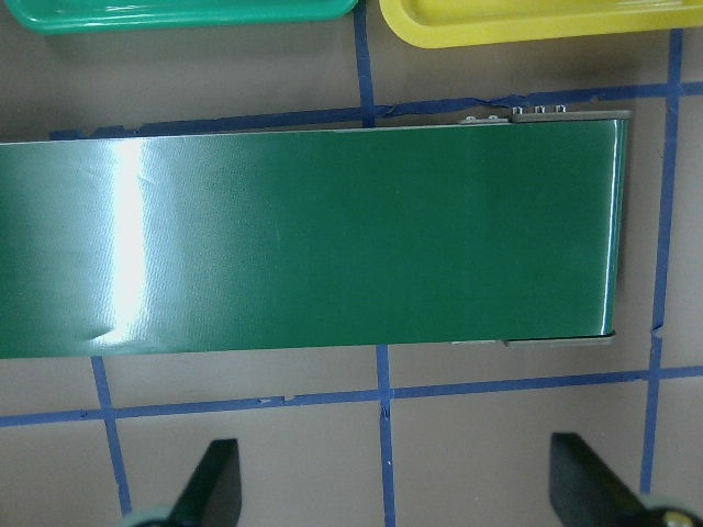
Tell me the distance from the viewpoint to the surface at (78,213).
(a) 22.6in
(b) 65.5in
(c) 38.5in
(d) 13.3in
d

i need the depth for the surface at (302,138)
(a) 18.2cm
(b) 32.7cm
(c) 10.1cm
b

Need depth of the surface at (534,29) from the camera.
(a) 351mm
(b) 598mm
a

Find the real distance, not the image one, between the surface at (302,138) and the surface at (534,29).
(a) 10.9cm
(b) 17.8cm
b

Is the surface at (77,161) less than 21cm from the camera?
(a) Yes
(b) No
b

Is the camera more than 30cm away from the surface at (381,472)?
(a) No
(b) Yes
b

